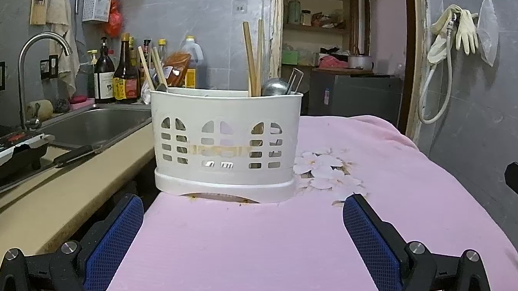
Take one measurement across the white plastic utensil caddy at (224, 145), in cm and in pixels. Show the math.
Physical size ≈ 17.4 cm
Endpoints: (154, 142), (295, 148)
Apparent size = √((295 - 154)² + (148 - 142)²) = 141 px
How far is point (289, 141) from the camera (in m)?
0.272
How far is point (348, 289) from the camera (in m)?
0.144
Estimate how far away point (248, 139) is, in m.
0.260
